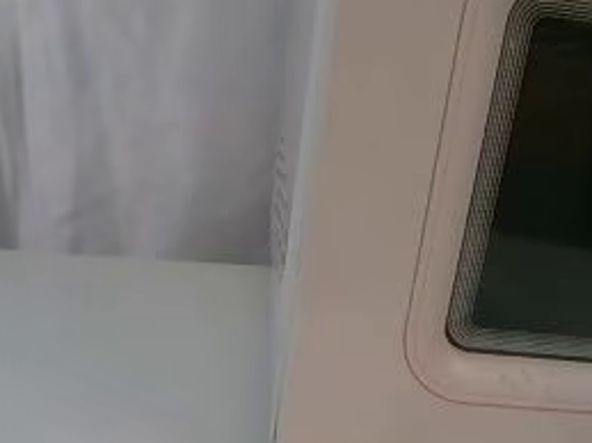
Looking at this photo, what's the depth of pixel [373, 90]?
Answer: 28.2 cm.
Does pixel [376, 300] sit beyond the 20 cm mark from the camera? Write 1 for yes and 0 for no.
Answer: 1
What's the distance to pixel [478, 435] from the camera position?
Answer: 32.8 cm.
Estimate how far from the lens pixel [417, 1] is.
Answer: 27.3 cm.
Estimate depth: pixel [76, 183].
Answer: 61.0 cm.
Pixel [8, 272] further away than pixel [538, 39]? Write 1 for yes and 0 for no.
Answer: 1
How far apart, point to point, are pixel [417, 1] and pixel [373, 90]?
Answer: 2.9 cm.
